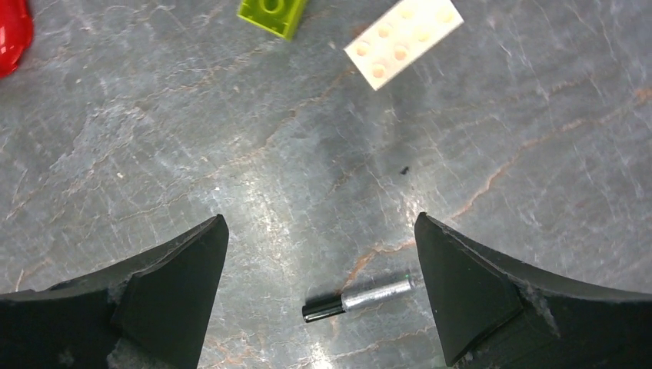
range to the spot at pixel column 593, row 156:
219 mm
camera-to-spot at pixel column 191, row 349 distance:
110 mm
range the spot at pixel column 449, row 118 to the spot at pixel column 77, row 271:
329 mm
